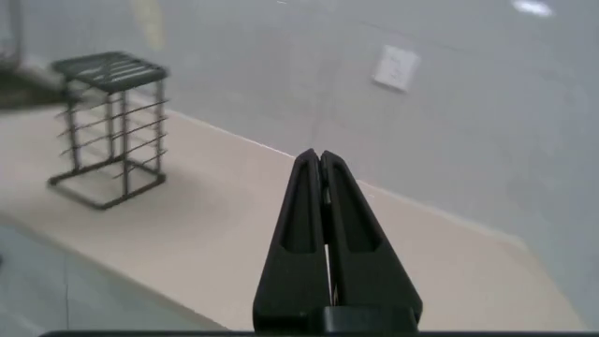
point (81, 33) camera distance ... 932mm
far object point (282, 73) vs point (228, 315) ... point (282, 73)
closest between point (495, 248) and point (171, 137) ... point (495, 248)
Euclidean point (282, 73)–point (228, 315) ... 614mm
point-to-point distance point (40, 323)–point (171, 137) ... 477mm
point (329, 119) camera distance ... 820mm
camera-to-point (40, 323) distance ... 491mm
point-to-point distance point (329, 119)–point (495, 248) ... 478mm
